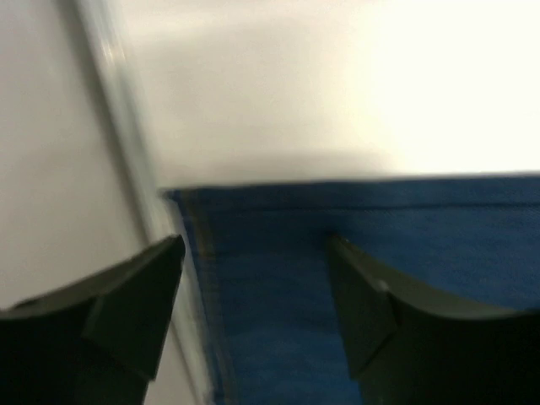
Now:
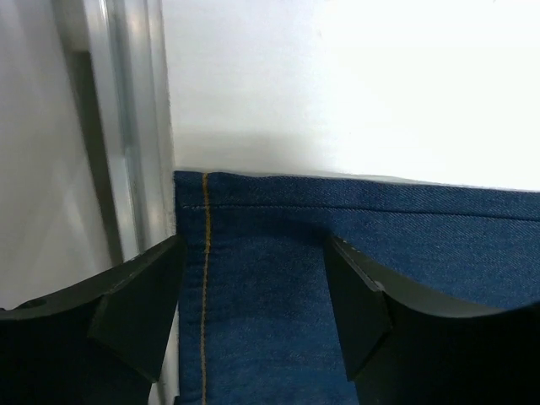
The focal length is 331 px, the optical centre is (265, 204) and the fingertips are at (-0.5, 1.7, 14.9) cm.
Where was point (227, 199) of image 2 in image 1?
[223, 208]
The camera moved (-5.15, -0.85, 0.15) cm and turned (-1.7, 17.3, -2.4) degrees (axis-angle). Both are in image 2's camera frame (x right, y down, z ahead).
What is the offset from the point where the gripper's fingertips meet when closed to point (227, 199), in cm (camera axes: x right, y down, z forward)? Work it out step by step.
Same point in image 1: (223, 208)
Lens distortion: small
With the camera's turn undone = (223, 208) rotated by (1.7, -17.3, 2.4) degrees = (114, 194)
Shift in x = 114 − 227 = -113 px
Pixels from centre = 114 − 265 = -151 px
Depth = (focal length × move right − pixels from centre × move ahead) ÷ shift = (331 × (-5.15) − (-151) × 0.15) ÷ (-113) = (-1704.65 − (-22.65)) ÷ (-113) = -1682 ÷ (-113) = 14.9 cm
Right of the camera = (x − centre x) × depth ÷ focal length = (227 − 265) × 14.9 ÷ 331 = -1.7 cm
Down from the camera = (y − centre y) × depth ÷ focal length = (199 − 204) × 14.9 ÷ 331 = -0.2 cm
From the fingertips = (right, down, depth) − fingertips = (-1.7, -0.2, 14.9) − (-0.5, 1.7, 14.9) = (-1.2, -1.9, 0.0) cm
Would the fingertips close on that exact spot? maybe
